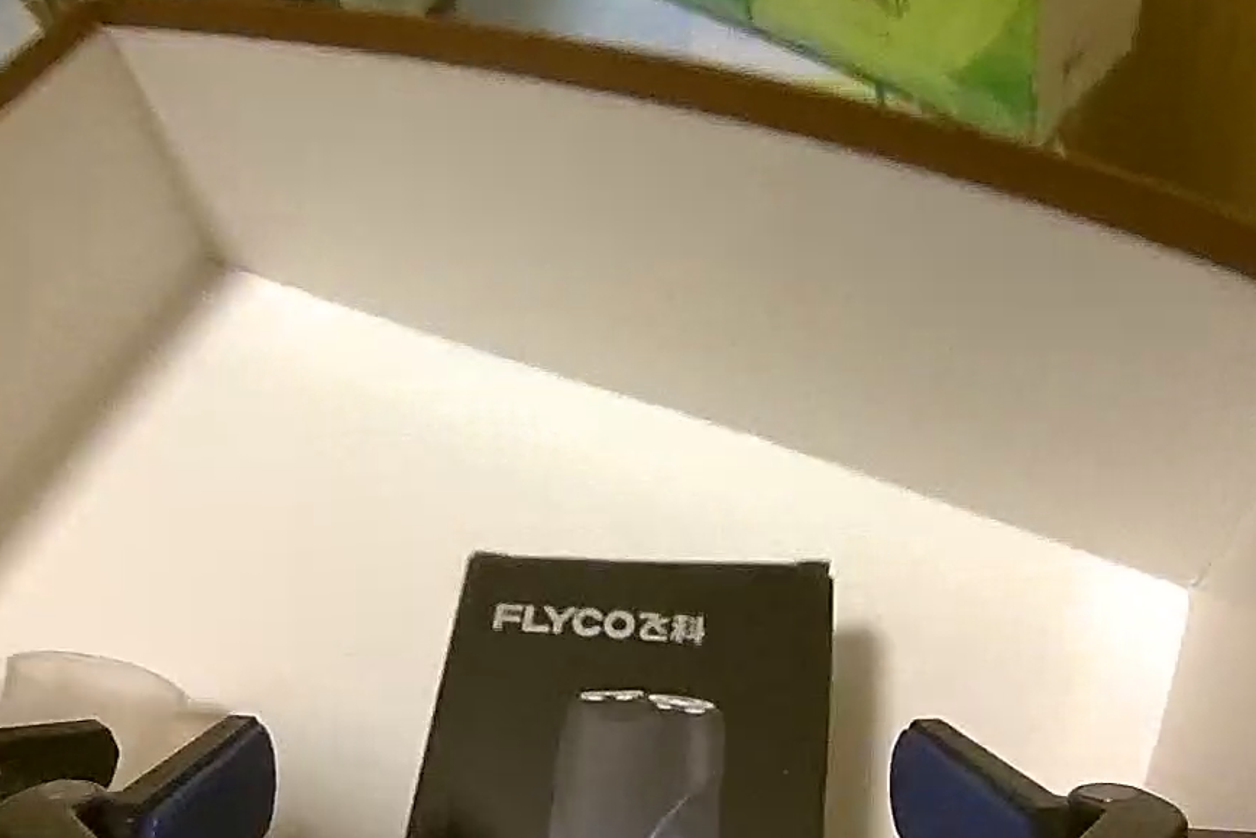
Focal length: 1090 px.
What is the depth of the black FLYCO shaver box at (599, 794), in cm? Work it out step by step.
Actual size ≈ 7.7 cm
Opposite edges: (417, 787), (822, 803)
Apparent size = sqrt((822 - 417)^2 + (803 - 787)^2) = 405 px
Distance from the camera = focal length * actual size / apparent size = 1090 * 7.7 / 405 = 20.7 cm
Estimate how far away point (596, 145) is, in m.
0.238
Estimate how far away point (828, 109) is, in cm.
20.3
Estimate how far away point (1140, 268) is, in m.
0.186
